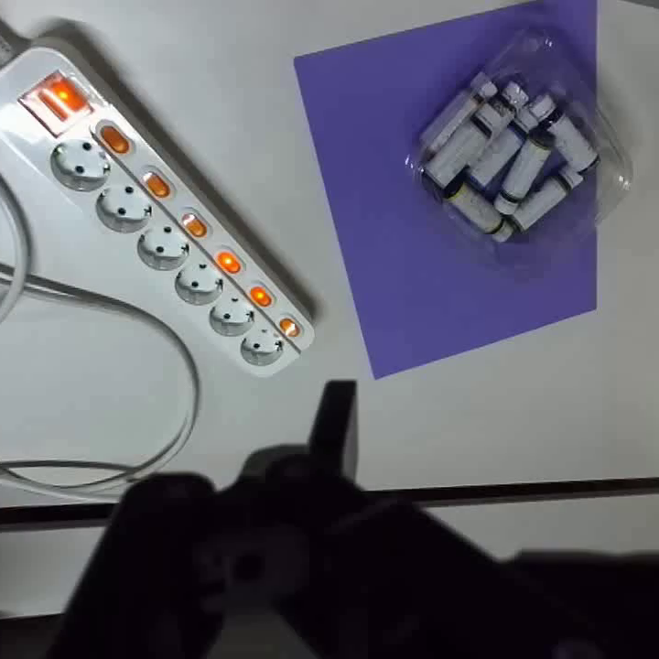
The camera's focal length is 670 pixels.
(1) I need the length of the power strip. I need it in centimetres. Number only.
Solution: 31.5
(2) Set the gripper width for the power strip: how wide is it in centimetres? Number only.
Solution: 8.1
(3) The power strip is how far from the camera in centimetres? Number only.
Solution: 46.5
